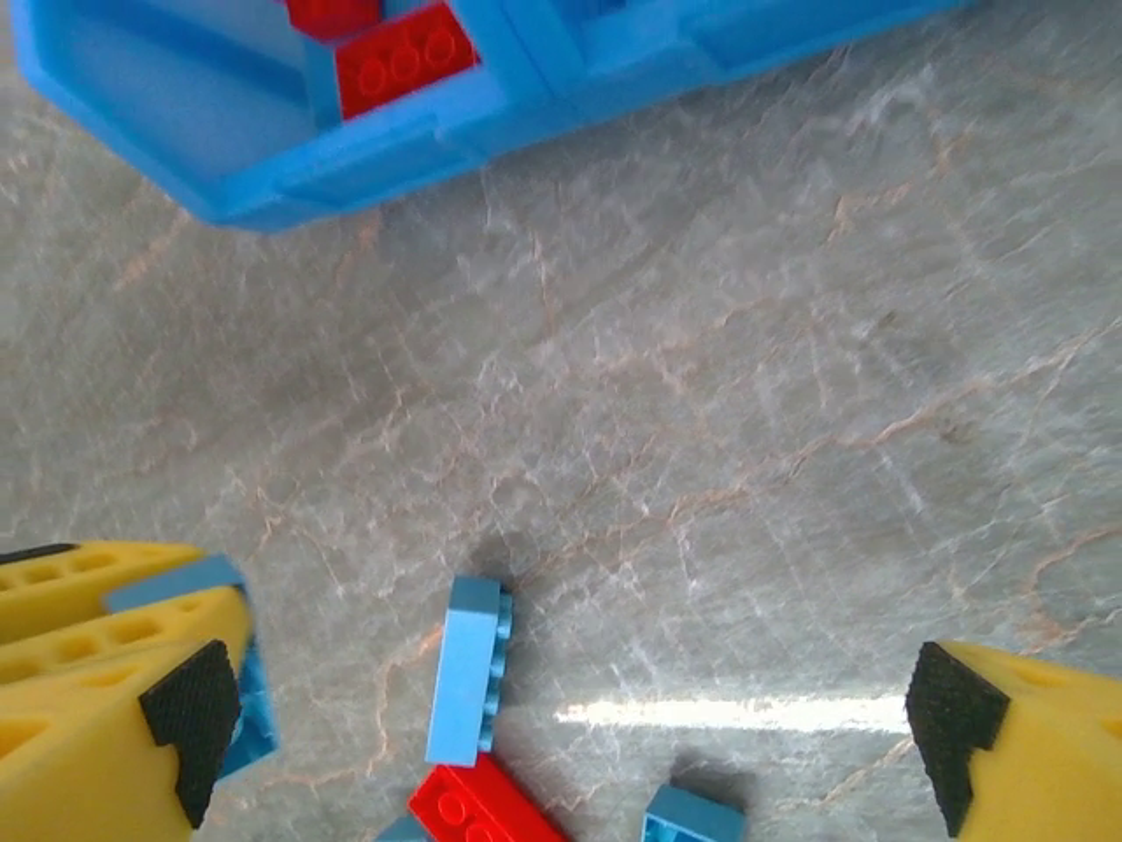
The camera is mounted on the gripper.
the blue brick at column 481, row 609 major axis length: 70 mm
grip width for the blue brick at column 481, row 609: 23 mm
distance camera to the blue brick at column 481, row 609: 254 mm
